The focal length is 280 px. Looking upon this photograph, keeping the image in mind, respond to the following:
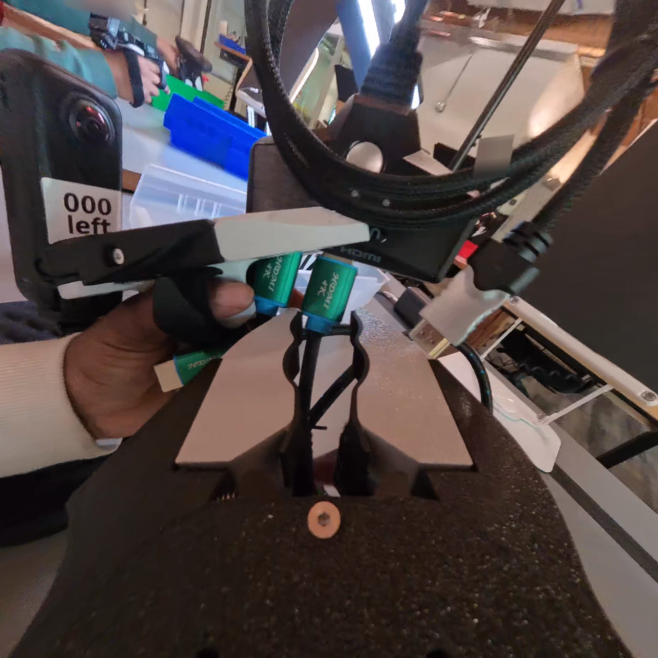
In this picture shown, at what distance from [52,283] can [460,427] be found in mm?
184

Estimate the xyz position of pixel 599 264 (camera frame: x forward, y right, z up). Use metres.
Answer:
(0.392, 0.384, 0.092)

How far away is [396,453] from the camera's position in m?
0.066

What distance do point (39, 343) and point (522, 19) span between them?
5411mm

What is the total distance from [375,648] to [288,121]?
0.128m

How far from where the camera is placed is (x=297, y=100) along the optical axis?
4.830 m

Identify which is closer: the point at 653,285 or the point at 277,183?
the point at 277,183

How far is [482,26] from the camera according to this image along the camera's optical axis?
3.406 m

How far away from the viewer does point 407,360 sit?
0.095m

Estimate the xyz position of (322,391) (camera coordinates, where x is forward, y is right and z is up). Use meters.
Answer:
(0.324, -0.008, -0.074)

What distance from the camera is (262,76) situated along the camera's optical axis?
8.9 cm

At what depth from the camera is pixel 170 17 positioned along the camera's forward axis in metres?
4.084

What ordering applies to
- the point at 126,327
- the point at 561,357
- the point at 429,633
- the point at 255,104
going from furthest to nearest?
the point at 561,357
the point at 255,104
the point at 126,327
the point at 429,633

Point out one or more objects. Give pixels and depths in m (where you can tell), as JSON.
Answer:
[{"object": "switch", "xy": [420, 245], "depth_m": 0.111}, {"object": "clear plastic box", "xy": [178, 199]}, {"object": "silver plug", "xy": [452, 313], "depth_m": 0.097}]

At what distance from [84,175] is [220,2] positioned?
600.8 cm

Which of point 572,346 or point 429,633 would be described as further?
point 572,346

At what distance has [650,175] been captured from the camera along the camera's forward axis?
0.374 metres

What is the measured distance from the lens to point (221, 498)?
0.201 feet
